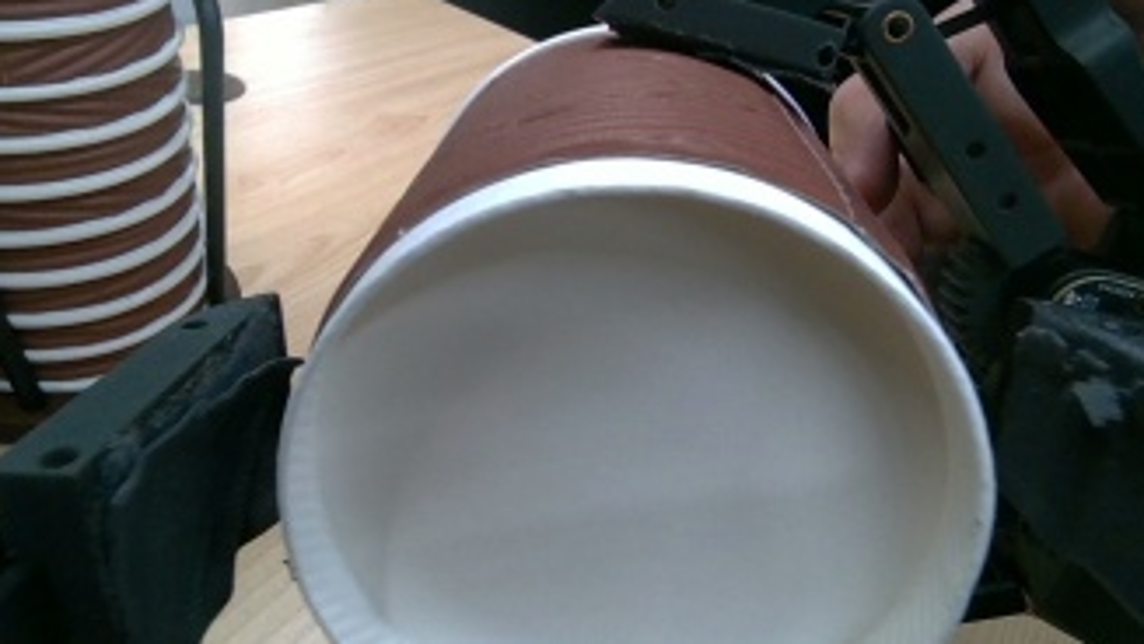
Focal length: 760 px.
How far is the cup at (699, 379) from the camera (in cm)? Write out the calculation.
Actual span ≈ 6.0 cm
Endpoints: (302, 379), (967, 379)
Apparent span = 967 − 302 = 665 px
Distance = focal length × actual span ÷ apparent span = 760 × 6.0 ÷ 665 = 6.9 cm
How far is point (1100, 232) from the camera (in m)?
0.134
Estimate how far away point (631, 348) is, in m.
0.065
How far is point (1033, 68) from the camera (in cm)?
12.0
